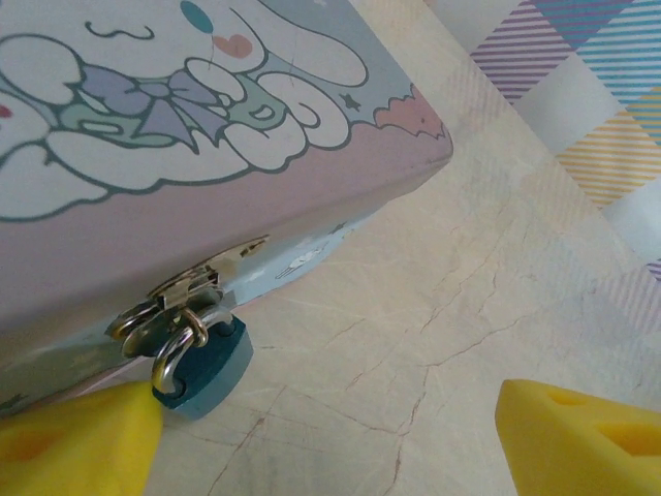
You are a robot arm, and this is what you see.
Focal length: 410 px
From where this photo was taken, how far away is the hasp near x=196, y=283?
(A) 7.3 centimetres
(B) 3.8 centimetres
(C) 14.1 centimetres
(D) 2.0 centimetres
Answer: A
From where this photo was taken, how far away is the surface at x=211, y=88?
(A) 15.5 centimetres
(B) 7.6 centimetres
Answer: B
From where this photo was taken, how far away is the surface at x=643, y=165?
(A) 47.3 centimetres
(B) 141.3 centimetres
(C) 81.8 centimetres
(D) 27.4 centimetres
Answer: A
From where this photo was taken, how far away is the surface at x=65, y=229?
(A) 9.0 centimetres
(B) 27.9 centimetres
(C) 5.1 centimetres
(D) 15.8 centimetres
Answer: C
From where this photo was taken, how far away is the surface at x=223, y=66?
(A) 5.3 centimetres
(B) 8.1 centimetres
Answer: B
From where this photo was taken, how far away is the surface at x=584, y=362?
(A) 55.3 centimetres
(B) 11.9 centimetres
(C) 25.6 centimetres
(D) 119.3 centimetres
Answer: C
